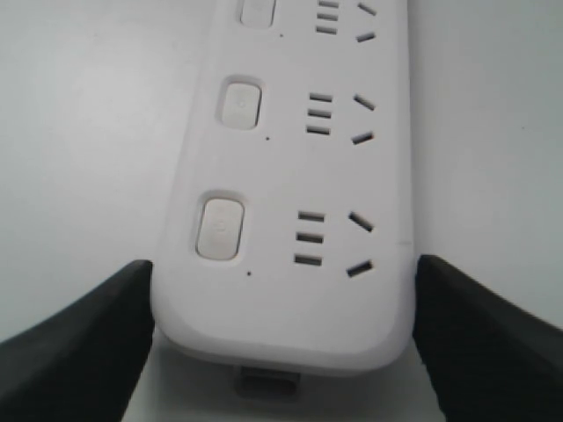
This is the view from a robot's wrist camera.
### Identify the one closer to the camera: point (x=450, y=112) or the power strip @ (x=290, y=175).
The power strip @ (x=290, y=175)

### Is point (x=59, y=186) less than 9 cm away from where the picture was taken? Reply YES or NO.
NO

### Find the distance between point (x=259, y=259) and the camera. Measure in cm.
11.3 cm

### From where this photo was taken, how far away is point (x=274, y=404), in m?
0.127 m

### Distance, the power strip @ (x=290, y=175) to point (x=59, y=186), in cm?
8.3 cm

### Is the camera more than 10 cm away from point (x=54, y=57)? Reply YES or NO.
YES

